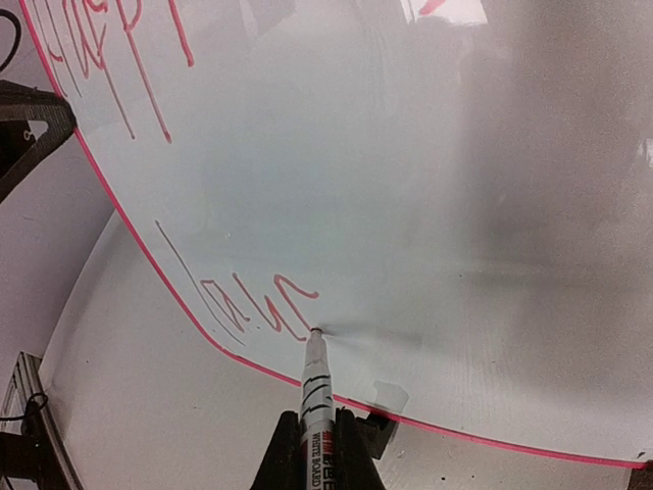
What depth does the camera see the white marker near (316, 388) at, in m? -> 0.104
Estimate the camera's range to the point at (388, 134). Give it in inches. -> 2.9
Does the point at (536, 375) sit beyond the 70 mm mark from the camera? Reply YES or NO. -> YES
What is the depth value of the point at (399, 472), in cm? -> 6.5
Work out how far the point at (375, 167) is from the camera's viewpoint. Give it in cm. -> 8.1
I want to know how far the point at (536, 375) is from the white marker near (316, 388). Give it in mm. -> 73
